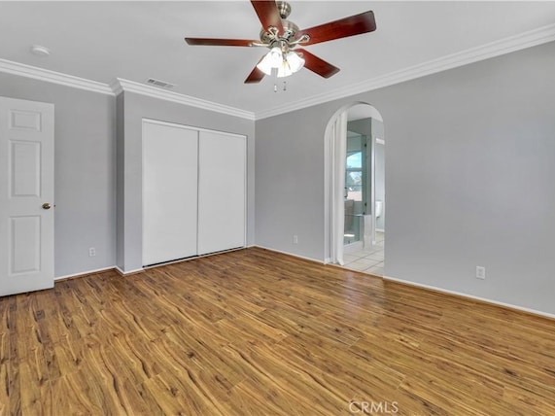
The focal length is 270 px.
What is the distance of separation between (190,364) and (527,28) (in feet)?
12.1

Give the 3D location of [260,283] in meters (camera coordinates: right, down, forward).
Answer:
(-0.20, 0.90, 3.26)

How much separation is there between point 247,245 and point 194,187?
1470mm

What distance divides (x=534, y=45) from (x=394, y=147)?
1397mm

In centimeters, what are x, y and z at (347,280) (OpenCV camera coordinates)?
(85, 89, 338)

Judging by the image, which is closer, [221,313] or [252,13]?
[252,13]

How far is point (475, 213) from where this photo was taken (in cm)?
274

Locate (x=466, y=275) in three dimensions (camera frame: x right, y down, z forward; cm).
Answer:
(192, 69, 282)

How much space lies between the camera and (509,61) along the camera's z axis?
8.33 feet

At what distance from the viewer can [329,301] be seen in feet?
9.01

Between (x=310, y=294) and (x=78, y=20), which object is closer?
(x=78, y=20)

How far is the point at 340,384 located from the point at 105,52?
344cm

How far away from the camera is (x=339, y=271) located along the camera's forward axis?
3.72 m

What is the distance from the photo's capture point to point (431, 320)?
93.1 inches

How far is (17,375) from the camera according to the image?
1635mm

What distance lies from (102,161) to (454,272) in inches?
174

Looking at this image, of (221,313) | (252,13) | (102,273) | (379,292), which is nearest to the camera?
(252,13)

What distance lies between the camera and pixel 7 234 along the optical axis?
2.81 meters

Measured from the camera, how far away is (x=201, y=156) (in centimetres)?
434

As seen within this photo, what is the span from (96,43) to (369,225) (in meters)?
4.88

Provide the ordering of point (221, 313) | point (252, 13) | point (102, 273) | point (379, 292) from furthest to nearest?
point (102, 273) → point (379, 292) → point (221, 313) → point (252, 13)

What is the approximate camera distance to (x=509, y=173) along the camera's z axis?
2.56 meters

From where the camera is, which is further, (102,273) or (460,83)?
(102,273)
